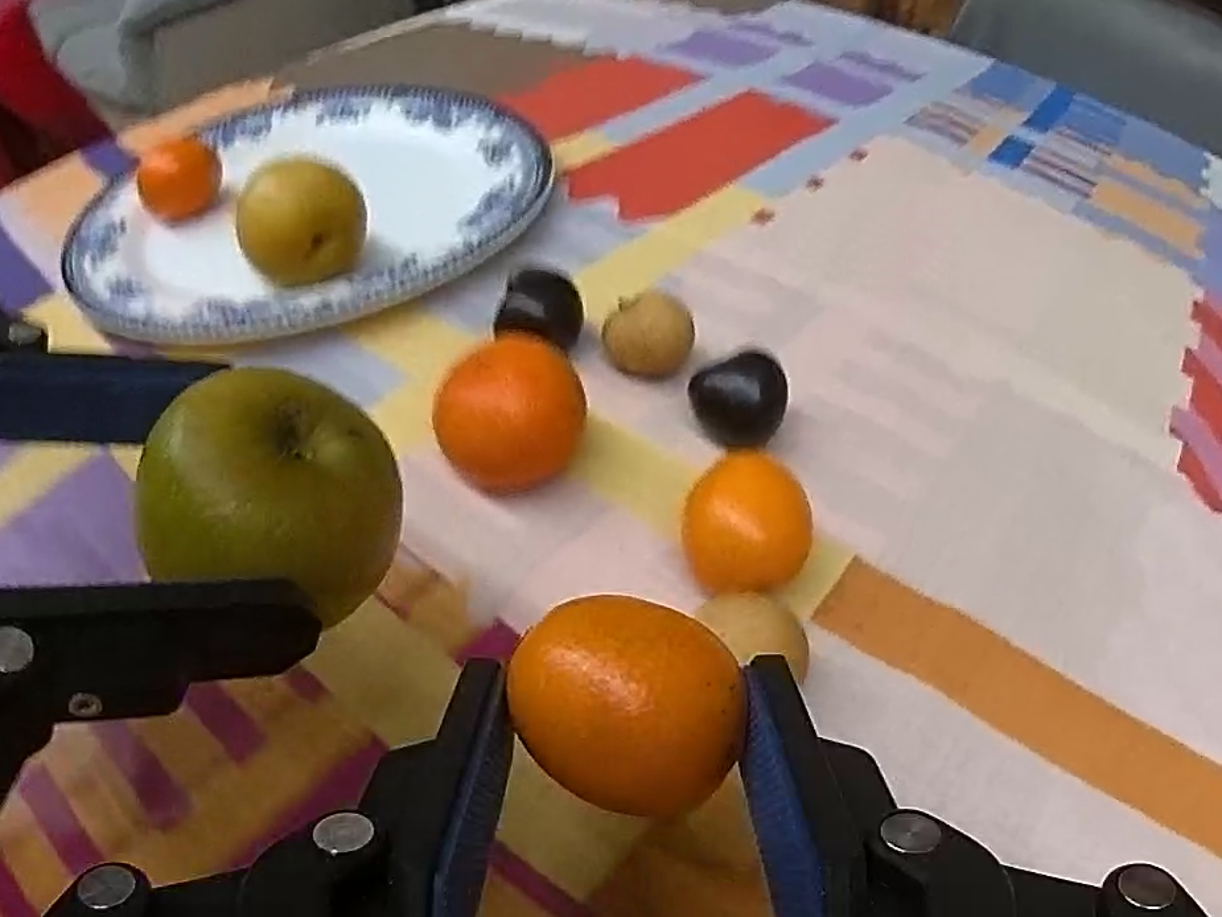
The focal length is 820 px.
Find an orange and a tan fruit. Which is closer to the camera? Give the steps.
Orange: pixel (629, 704), depth ≈ 9.8 cm
Tan fruit: pixel (649, 334), depth ≈ 23.9 cm
Compare the depths: 9.8 < 23.9
Closer: orange
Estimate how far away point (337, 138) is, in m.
0.369
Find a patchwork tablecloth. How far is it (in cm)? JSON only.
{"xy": [983, 398], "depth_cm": 25.6}
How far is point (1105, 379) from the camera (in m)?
0.267
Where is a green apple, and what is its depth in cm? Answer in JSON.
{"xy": [270, 493], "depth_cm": 11.8}
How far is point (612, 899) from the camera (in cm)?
14.6
